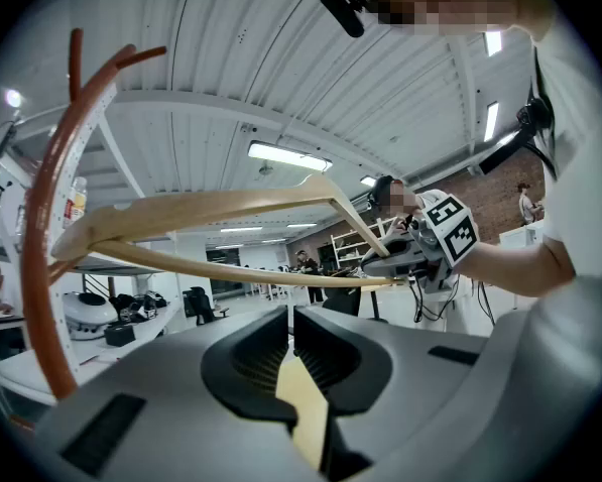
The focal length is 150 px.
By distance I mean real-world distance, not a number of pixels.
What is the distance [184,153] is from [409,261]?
256.8 centimetres

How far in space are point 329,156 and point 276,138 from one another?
3.092 feet

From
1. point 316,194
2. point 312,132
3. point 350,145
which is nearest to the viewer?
point 316,194

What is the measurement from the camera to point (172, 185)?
2147 mm

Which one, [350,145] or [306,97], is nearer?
[306,97]

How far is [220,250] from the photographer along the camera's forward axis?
150.09 inches

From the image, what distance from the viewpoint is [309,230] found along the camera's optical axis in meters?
4.205

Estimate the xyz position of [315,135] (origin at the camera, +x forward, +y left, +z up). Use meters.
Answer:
(1.722, -0.194, 1.363)

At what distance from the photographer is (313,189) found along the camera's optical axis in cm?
16.7

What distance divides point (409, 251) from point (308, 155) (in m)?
1.985

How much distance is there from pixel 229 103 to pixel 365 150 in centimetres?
228.6

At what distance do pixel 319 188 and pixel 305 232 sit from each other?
402.8 cm

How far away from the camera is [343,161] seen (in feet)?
8.352

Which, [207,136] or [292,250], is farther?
[292,250]

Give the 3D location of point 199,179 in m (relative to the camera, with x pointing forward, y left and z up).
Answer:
(2.275, 1.814, 1.086)

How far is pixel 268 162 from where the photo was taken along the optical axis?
2.310 metres

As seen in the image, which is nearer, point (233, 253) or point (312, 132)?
point (312, 132)

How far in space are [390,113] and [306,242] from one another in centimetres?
335.0

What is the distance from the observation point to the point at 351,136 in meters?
1.993

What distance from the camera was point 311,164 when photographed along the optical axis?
2064 millimetres

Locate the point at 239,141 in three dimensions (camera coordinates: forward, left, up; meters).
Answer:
(1.711, 0.813, 1.328)

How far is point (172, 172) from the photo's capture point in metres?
1.858

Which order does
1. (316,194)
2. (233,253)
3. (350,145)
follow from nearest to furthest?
(316,194) < (350,145) < (233,253)
